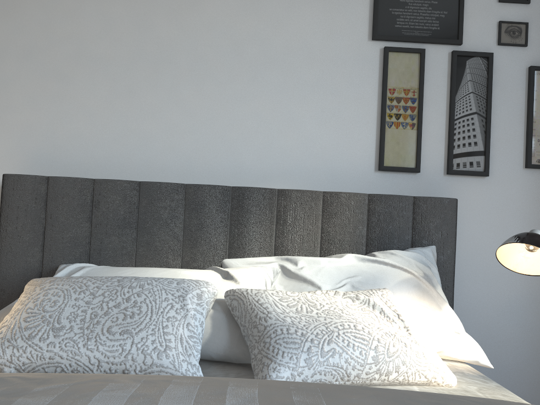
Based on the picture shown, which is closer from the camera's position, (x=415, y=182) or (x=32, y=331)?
(x=32, y=331)

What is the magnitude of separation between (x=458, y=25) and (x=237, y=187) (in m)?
1.13

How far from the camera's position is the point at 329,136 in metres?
1.98

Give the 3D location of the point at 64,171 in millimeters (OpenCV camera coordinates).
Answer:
(-820, -125, 1943)

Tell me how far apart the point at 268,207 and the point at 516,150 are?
105 centimetres

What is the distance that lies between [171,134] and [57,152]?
0.46 m

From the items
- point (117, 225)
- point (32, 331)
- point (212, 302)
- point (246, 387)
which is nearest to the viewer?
point (246, 387)

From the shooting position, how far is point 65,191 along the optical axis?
1.77 metres

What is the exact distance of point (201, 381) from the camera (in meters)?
0.85

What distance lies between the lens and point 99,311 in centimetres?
112

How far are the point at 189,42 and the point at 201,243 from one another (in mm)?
829

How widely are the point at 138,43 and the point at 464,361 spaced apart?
1.66 m

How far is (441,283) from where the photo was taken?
178 cm

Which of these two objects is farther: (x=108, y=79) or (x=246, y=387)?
(x=108, y=79)

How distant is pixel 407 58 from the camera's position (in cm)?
199

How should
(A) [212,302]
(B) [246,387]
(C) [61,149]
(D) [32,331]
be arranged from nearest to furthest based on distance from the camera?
(B) [246,387]
(D) [32,331]
(A) [212,302]
(C) [61,149]

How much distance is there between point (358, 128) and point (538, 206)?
31.2 inches

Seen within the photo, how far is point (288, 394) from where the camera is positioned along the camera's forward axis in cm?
81

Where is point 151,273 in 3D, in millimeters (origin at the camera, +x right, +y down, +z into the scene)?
(-379, 230, 1557)

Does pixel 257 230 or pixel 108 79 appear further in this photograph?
pixel 108 79

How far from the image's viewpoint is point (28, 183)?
69.8 inches

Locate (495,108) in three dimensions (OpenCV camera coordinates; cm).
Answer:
(92, -38, 200)

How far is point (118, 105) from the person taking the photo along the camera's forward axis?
1.96 metres
